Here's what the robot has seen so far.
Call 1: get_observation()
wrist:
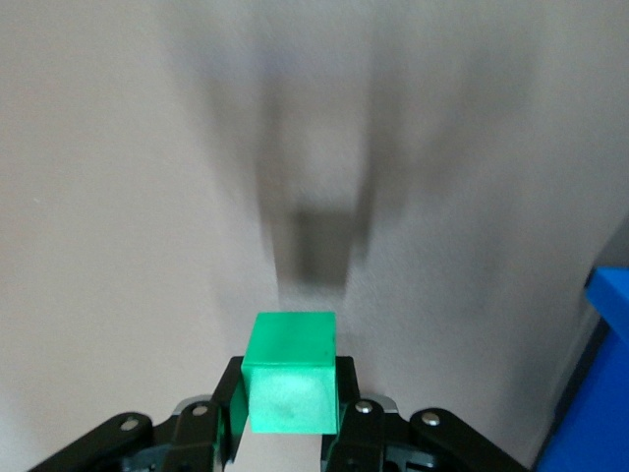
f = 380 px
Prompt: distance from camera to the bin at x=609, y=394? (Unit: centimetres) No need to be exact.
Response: 19 cm.

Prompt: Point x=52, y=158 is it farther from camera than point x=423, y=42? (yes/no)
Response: Yes.

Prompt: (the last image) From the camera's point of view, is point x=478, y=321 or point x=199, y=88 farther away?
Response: Point x=478, y=321.

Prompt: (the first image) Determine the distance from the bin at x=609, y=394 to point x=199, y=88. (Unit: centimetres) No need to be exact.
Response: 25 cm.

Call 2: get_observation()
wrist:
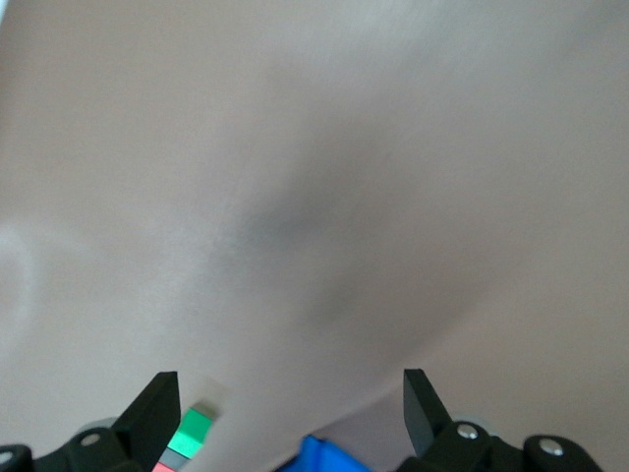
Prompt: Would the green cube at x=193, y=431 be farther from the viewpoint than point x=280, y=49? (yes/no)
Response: Yes.

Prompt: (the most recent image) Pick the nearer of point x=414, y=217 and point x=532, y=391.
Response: Point x=414, y=217.

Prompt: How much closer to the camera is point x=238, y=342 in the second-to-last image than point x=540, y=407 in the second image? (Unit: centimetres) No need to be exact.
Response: 19 cm.

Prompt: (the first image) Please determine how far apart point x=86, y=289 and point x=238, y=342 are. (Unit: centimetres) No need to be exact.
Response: 9 cm.

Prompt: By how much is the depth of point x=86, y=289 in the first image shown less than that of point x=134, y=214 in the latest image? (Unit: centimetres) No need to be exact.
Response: 16 cm.

